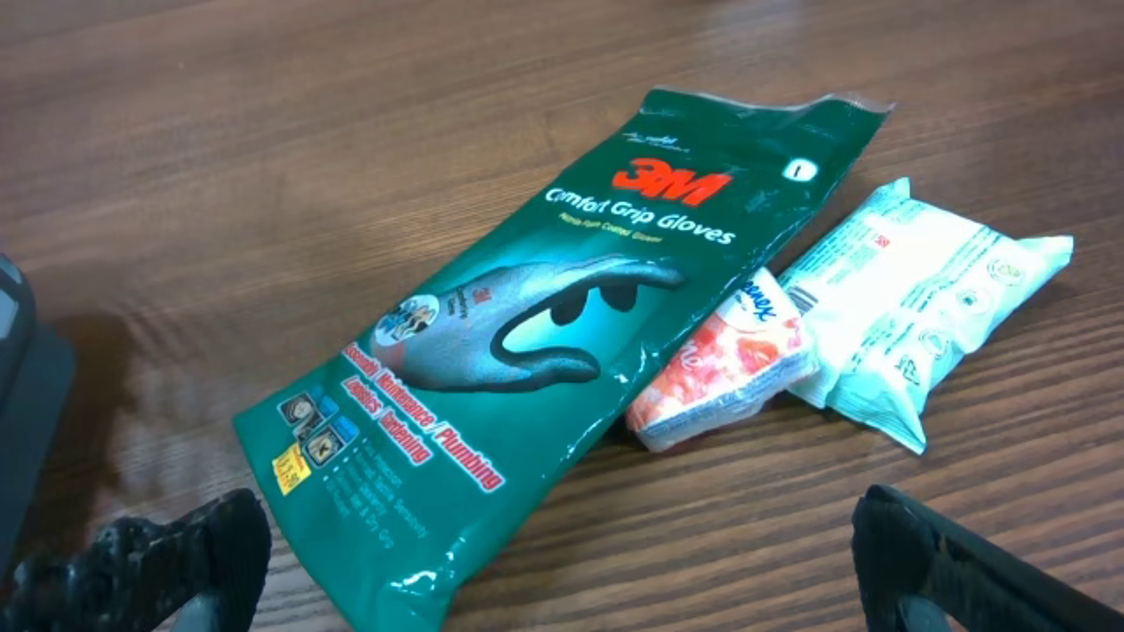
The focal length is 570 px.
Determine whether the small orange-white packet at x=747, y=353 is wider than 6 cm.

No.

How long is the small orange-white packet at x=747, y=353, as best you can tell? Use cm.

7.3 cm.

